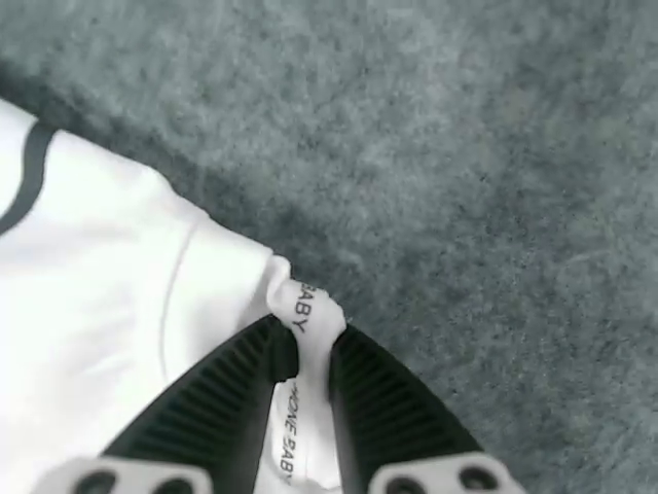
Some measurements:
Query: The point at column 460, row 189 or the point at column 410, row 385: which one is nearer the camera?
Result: The point at column 410, row 385
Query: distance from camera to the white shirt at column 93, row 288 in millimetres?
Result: 116 mm
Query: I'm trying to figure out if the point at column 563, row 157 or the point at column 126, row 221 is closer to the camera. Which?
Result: The point at column 126, row 221
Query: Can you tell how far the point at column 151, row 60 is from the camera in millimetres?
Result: 116 mm
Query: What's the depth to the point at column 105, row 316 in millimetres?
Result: 117 mm
